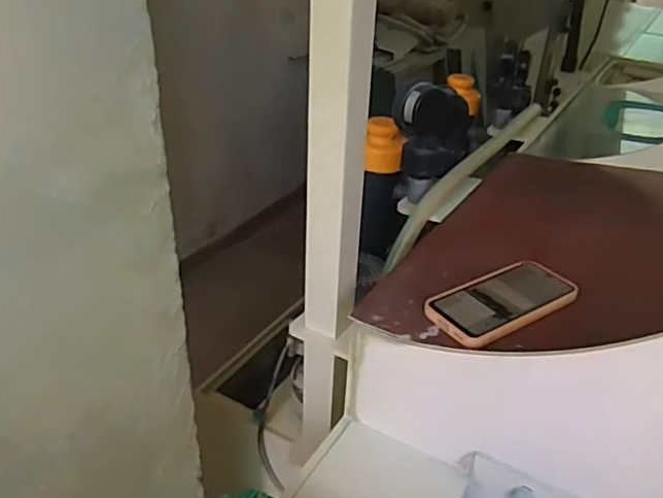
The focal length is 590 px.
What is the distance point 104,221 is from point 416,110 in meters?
0.399

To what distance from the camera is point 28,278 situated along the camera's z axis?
0.534 meters

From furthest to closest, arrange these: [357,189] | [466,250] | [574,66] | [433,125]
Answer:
1. [574,66]
2. [433,125]
3. [466,250]
4. [357,189]

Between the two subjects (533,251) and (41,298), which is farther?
(533,251)

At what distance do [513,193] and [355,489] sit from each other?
0.486 m

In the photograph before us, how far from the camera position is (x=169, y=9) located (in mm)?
2325

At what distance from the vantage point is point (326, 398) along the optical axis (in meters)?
0.715

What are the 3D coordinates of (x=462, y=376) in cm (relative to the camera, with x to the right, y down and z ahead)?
(12.9, 12.5, 55.9)

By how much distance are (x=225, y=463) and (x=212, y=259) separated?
1.585 m

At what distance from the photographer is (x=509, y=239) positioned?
2.341ft

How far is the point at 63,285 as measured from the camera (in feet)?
1.857

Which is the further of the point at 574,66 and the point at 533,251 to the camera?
the point at 574,66

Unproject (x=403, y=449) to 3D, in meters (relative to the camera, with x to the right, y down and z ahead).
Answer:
(0.077, 0.212, 0.611)

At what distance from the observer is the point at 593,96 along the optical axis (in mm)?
1629

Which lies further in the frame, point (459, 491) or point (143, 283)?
point (143, 283)

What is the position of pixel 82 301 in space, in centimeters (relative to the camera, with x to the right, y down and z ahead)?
(-23.9, 5.2, 59.2)

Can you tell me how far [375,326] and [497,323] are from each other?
0.120m

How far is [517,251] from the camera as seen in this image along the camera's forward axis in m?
0.693

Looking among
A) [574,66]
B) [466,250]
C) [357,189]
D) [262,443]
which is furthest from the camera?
[574,66]

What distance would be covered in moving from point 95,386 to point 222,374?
53.2cm

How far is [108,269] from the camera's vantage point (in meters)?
0.607

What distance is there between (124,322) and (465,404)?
1.210 ft

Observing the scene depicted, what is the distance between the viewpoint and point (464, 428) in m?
0.566
